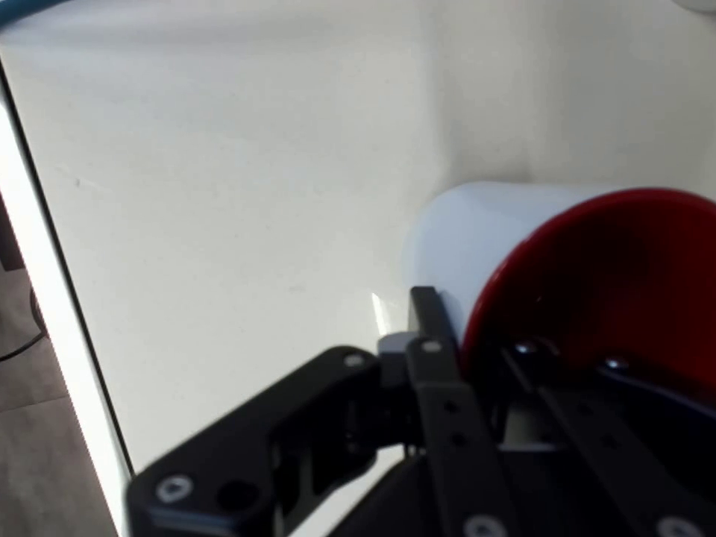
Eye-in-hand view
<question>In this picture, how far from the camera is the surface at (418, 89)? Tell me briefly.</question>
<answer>The depth of the surface at (418, 89) is 250mm.</answer>
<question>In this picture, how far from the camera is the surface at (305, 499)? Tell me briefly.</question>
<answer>The depth of the surface at (305, 499) is 110mm.</answer>
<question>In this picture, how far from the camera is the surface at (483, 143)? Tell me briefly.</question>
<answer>The depth of the surface at (483, 143) is 258mm.</answer>
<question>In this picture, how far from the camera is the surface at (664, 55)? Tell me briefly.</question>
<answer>The depth of the surface at (664, 55) is 263mm.</answer>
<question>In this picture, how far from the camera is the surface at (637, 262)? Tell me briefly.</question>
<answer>The depth of the surface at (637, 262) is 186mm.</answer>
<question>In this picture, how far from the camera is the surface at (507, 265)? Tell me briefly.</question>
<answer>The depth of the surface at (507, 265) is 136mm.</answer>
